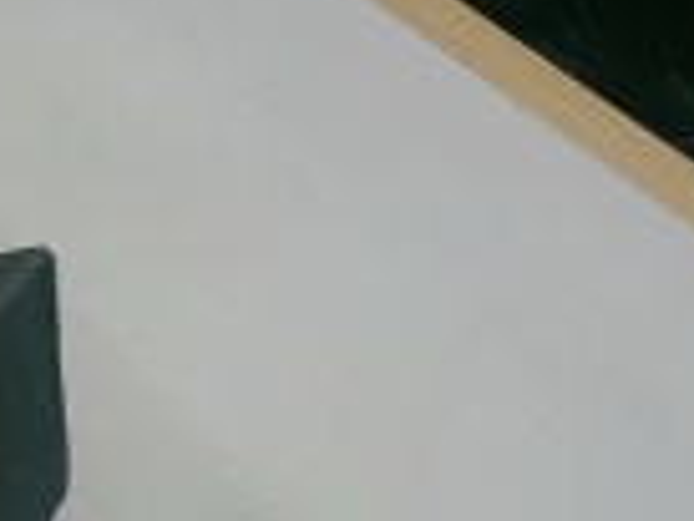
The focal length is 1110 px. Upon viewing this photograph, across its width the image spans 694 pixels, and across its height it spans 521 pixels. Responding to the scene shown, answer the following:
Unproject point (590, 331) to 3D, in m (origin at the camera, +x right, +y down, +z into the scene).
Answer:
(0.074, 0.021, 0.331)

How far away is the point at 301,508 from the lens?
244mm

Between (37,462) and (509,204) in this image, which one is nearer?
(37,462)

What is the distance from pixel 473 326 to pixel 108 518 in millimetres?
126

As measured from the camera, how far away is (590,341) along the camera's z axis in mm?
327

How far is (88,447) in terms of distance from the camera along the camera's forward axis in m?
0.238

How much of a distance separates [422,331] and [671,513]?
0.081 metres

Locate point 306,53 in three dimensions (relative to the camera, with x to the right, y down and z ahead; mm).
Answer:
(-14, -77, 406)

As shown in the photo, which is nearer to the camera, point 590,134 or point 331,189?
point 331,189

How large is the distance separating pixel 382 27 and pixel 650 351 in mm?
183

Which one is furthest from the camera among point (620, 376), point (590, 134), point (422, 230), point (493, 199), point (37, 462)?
point (590, 134)

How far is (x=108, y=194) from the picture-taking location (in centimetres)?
30.6

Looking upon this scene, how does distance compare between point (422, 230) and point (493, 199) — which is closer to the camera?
point (422, 230)

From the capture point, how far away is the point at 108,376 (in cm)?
25.5

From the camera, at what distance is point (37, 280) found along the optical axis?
0.087 metres

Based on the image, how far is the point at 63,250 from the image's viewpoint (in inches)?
11.11

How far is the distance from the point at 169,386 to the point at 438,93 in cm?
19.7

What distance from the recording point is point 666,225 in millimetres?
396

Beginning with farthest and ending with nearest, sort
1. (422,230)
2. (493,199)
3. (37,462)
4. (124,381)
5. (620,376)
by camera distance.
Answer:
1. (493,199)
2. (422,230)
3. (620,376)
4. (124,381)
5. (37,462)

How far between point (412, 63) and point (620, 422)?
183 mm

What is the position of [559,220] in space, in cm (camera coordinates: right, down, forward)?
(7.3, -1.4, 37.4)

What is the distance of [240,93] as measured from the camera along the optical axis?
37.0 cm

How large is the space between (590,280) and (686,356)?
0.125ft
